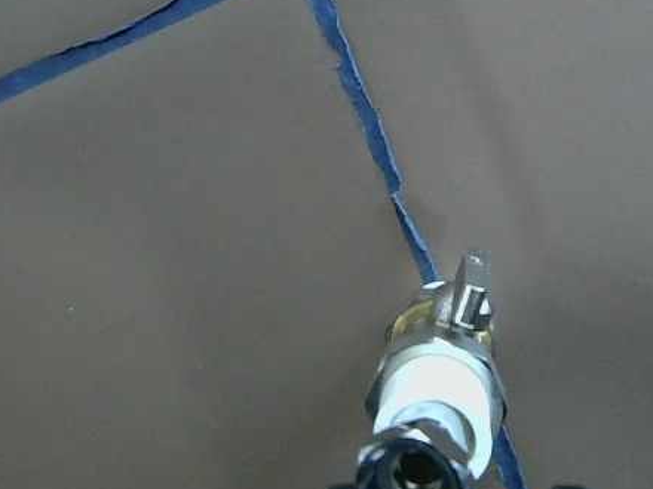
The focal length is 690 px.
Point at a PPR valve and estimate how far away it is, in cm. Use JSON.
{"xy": [437, 393], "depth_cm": 18.7}
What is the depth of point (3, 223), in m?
0.305
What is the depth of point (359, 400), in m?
0.292
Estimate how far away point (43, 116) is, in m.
0.298
